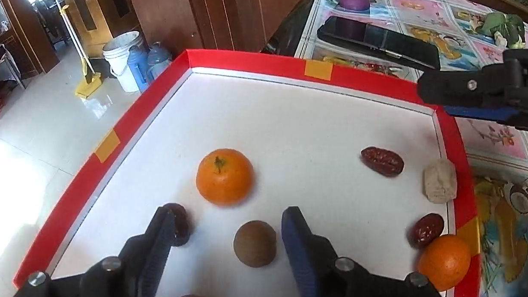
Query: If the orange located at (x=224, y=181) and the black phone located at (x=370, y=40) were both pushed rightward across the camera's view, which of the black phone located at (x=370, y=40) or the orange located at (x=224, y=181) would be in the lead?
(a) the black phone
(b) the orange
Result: (a) the black phone
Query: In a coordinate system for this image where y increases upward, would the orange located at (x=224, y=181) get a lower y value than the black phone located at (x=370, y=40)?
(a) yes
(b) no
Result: (a) yes
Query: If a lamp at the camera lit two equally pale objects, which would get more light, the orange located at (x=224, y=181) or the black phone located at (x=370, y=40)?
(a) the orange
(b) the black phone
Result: (a) the orange
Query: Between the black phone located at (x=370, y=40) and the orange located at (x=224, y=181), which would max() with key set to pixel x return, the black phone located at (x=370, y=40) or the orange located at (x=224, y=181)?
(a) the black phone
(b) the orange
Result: (a) the black phone
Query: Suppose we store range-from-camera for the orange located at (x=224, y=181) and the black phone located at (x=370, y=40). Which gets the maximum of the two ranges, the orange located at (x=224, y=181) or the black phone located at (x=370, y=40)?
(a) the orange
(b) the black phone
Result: (b) the black phone
